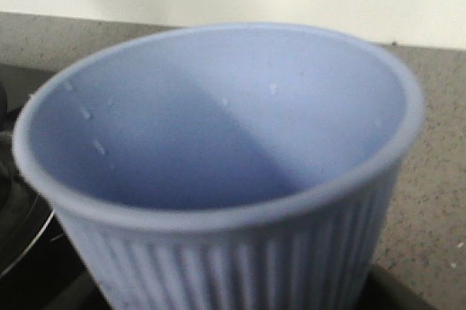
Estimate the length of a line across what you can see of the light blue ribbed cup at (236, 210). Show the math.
True size ≈ 7.1 cm
Opposite edges: (15, 132), (370, 258)
Size in the image = sqrt((370 - 15)^2 + (258 - 132)^2) = 377 px
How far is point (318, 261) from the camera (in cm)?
7.3
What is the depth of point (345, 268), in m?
0.079
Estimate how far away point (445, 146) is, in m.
0.284
